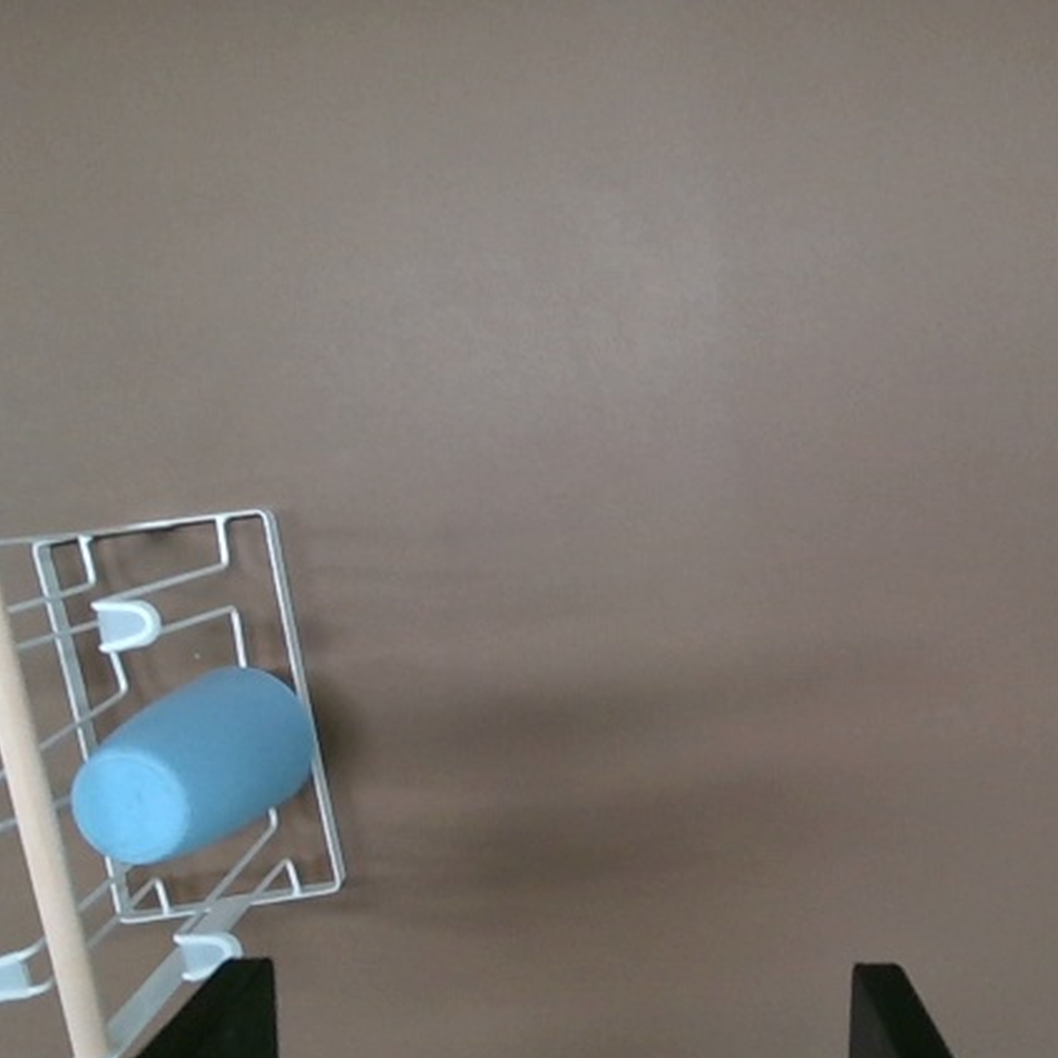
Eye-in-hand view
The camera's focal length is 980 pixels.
How wide is the cup near (192, 772) where the fingers would close on it (m)?
=> 0.069
Estimate the real-world distance between the cup near (192, 772) and the rack near (290, 659). (Unit: m)
=> 0.142
hey which is further back, the cup near (192, 772) or the rack near (290, 659)
=> rack
